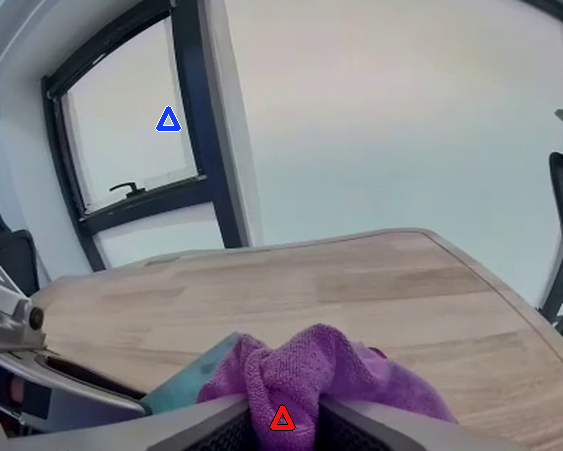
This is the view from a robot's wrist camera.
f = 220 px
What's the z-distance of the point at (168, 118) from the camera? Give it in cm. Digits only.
83.8
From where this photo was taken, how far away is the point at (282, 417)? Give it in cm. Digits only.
5.0
